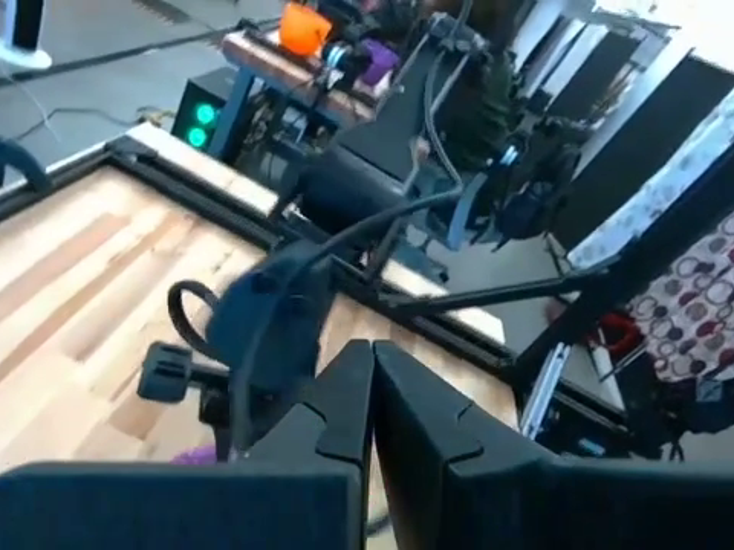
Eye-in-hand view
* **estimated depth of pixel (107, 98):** 2.72 m
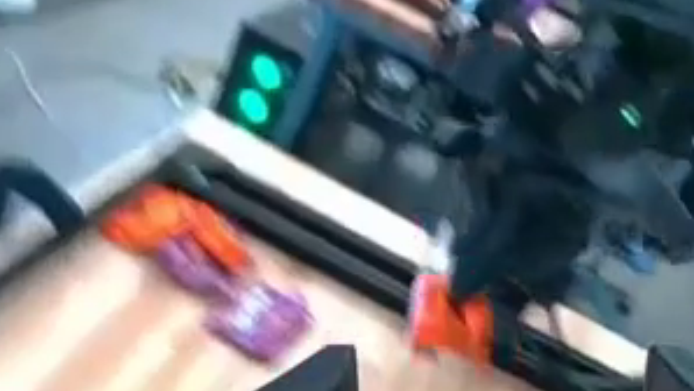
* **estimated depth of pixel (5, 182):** 0.66 m
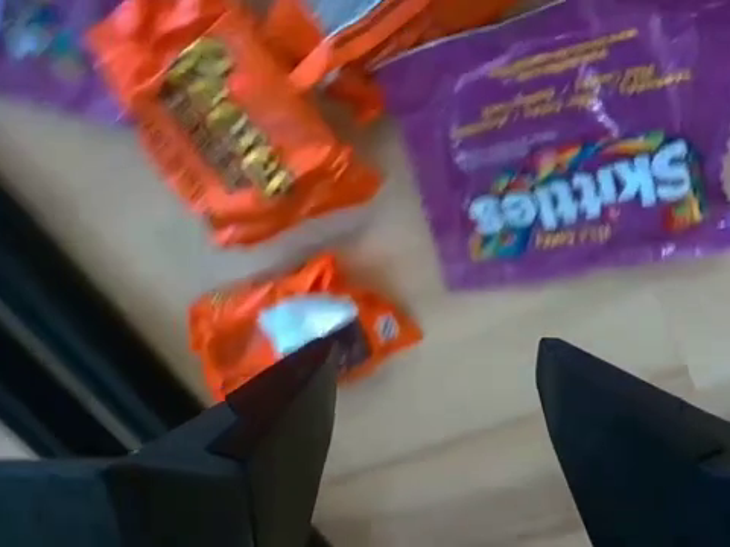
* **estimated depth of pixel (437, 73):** 0.12 m
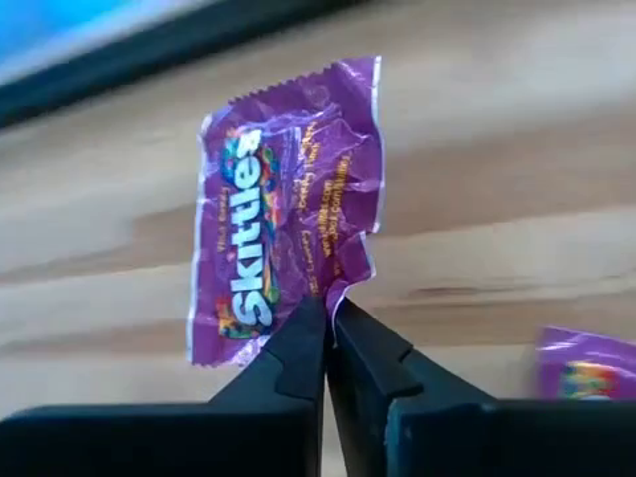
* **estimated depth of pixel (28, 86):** 0.24 m
